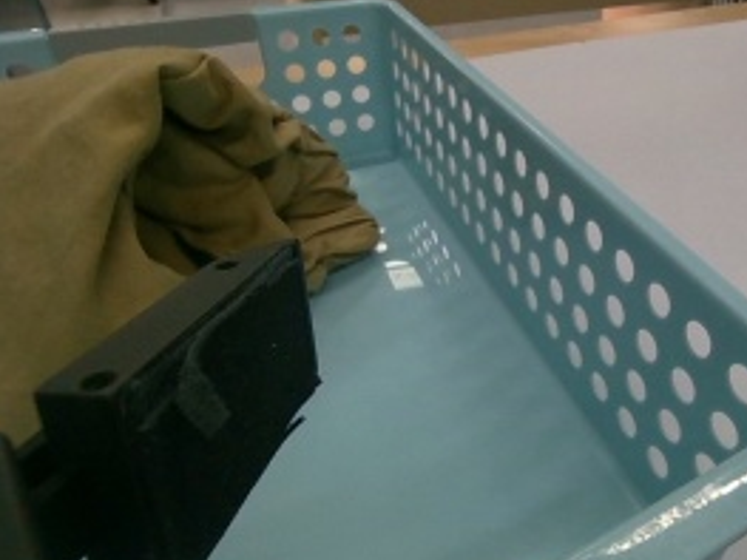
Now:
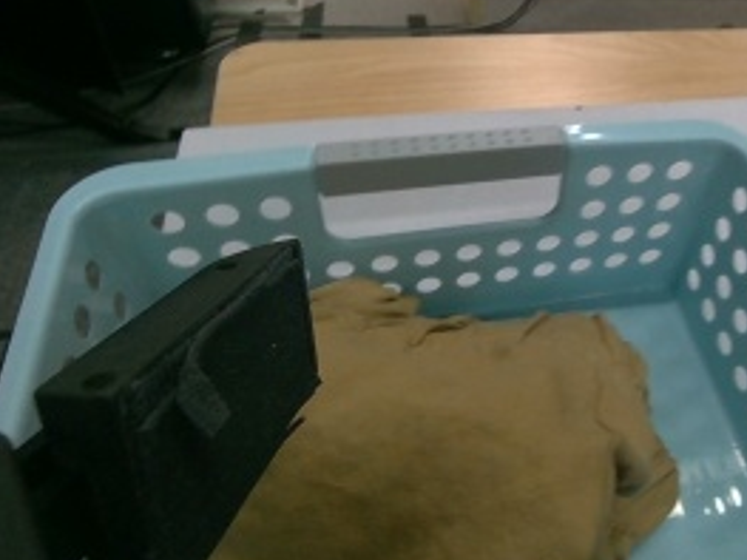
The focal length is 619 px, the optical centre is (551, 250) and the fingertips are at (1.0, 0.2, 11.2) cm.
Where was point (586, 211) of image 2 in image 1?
[291, 76]
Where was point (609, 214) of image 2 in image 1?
[311, 78]
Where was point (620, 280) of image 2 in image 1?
[350, 147]
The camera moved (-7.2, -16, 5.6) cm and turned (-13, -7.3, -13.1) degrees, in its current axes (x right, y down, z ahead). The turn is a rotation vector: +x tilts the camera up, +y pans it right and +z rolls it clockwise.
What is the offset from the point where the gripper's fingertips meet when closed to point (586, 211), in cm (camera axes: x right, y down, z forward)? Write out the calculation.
Same point in image 1: (291, 76)
Lens distortion: small
Corrected for the turn = (291, 76) rotated by (13, 7.3, 13.1) degrees = (422, -128)
Shift in y = -128 - 211 = -339 px
Pixels from centre = -128 - 250 = -378 px
Depth = (focal length * move down - pixels from centre * move ahead) / shift = (619 * (-16) - (-378) * 5.6) / (-339) = (-9904 - (-2116.8)) / (-339) = -7787.2 / (-339) = 23.0 cm
Right of the camera = (x - centre x) * depth / focal length = (586 - 551) * 23.0 / 619 = 1.3 cm
Down from the camera = (y - centre y) * depth / focal length = (211 - 250) * 23.0 / 619 = -1.4 cm
From the fingertips = (right, down, depth) - fingertips = (1.3, -1.4, 23.0) - (1.0, 0.2, 11.2) = (0.3, -1.6, 11.8) cm
Would closing now pinch that exact spot? no
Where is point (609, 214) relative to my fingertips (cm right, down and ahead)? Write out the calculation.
Same point in image 1: (311, 78)
Lens distortion: small
Corrected for the turn = (311, 78) rotated by (13, 7.3, 13.1) degrees = (442, -122)
Shift in y = -122 - 214 = -336 px
Pixels from centre = -122 - 250 = -372 px
Depth = (focal length * move down - pixels from centre * move ahead) / shift = (619 * (-16) - (-372) * 5.6) / (-336) = (-9904 - (-2083.2)) / (-336) = -7820.8 / (-336) = 23.3 cm
Right of the camera = (x - centre x) * depth / focal length = (609 - 551) * 23.3 / 619 = 2.2 cm
Down from the camera = (y - centre y) * depth / focal length = (214 - 250) * 23.3 / 619 = -1.4 cm
From the fingertips = (right, down, depth) - fingertips = (2.2, -1.4, 23.3) - (1.0, 0.2, 11.2) = (1.2, -1.6, 12.1) cm
Would closing now pinch that exact spot? no
